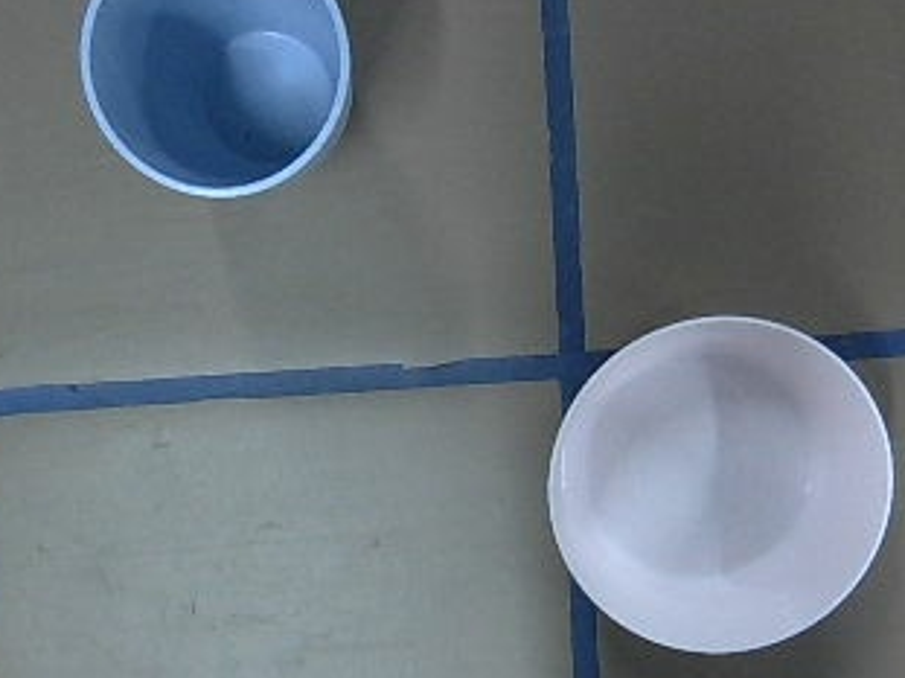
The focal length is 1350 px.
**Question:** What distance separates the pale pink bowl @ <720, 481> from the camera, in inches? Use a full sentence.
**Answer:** The pale pink bowl @ <720, 481> has a depth from the camera of 19.0 inches.

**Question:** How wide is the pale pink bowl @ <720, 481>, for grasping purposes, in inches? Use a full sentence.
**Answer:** The physical width of the pale pink bowl @ <720, 481> comes out to 4.6 inches.

